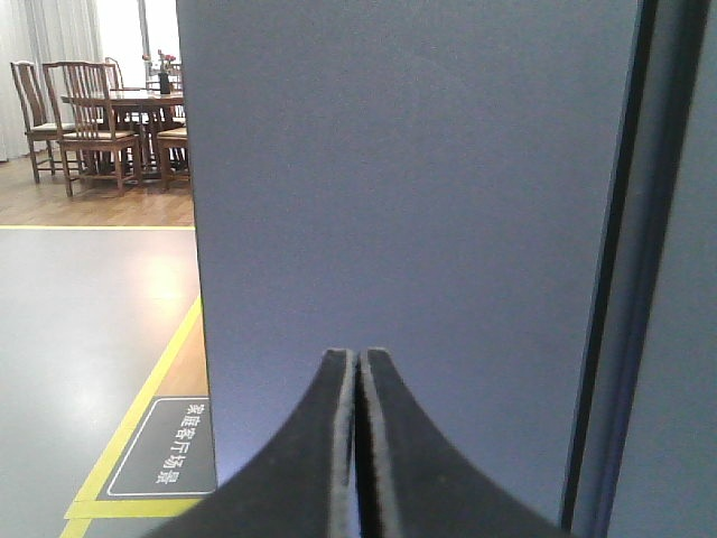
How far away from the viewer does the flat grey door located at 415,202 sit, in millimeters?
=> 500 mm.
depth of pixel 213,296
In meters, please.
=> 0.523 m.
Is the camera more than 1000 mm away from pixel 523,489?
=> Nope.
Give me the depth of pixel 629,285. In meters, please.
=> 0.557 m.
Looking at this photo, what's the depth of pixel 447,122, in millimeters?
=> 477 mm.
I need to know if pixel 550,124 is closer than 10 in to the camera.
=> Nope.
